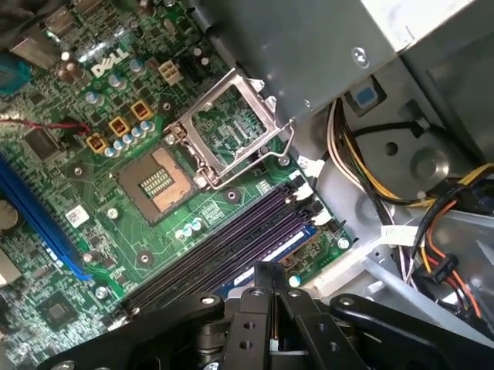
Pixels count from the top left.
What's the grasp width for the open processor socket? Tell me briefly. The real-world width of the open processor socket is close to 4.0 centimeters.
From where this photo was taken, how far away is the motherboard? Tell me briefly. The motherboard lies at roughly 20.7 centimeters from the camera.
